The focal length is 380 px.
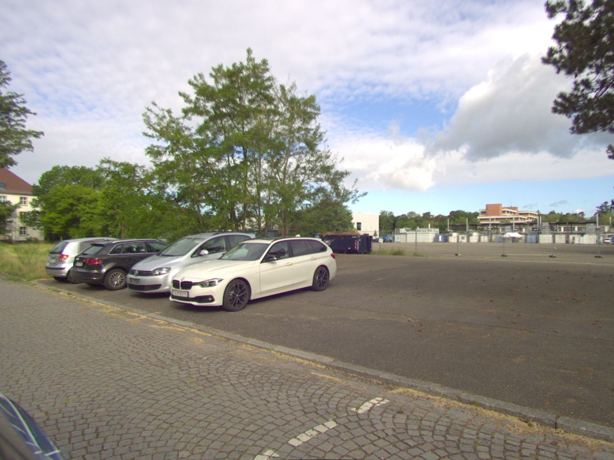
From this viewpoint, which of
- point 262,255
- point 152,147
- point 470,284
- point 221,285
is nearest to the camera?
point 221,285

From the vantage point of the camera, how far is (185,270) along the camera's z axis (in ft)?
27.7

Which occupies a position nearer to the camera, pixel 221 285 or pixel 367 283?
pixel 221 285

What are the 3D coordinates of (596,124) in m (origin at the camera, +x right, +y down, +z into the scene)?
(7.24, -2.56, 9.22)

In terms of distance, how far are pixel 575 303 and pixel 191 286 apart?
7795 millimetres

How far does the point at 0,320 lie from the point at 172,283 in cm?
301

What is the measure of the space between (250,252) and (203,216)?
26.8 ft

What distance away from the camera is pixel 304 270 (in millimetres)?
9494

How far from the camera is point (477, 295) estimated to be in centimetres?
873

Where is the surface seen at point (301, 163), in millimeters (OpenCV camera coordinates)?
(-323, -3729, 22076)

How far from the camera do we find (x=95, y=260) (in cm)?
1101

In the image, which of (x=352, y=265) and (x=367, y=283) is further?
(x=352, y=265)

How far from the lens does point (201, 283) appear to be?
772 centimetres

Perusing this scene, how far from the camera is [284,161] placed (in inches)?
845

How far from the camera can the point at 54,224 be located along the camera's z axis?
7021 centimetres

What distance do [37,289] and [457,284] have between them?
13250 millimetres

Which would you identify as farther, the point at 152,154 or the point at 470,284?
the point at 152,154

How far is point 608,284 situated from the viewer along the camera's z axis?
9.49m

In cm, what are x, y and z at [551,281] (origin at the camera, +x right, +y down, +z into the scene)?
(691, 141, 1052)

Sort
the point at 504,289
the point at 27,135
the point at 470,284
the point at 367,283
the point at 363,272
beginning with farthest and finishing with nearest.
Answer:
the point at 27,135 > the point at 363,272 > the point at 367,283 > the point at 470,284 > the point at 504,289

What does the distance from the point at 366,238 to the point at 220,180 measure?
1690 cm

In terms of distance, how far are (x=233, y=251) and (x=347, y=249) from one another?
2268 cm

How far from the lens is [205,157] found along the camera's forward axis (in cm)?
1696
